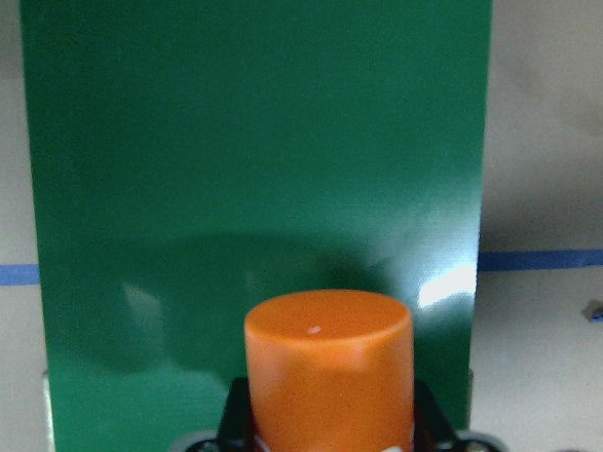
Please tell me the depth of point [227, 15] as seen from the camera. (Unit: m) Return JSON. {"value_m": 0.149}
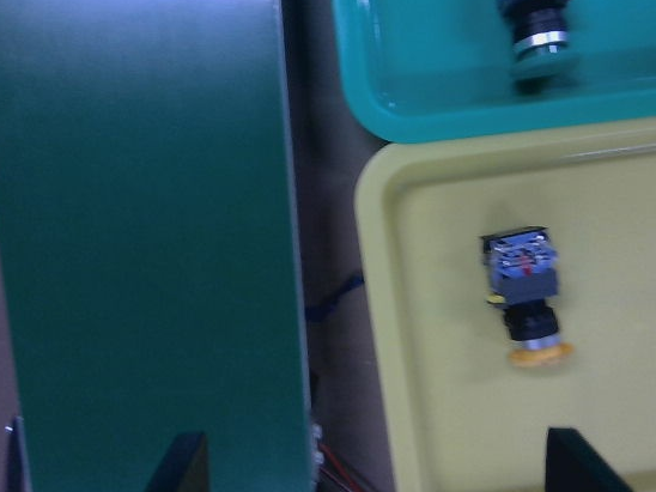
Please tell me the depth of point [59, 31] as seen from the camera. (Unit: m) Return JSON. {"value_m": 0.264}
